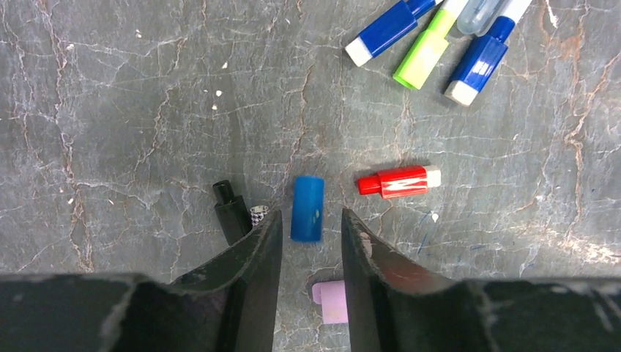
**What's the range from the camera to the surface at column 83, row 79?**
Approximately 15.3 cm.

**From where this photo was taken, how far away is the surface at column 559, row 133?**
Approximately 16.4 cm.

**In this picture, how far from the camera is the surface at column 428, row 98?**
Approximately 15.8 cm.

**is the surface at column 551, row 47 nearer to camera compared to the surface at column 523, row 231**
Yes.

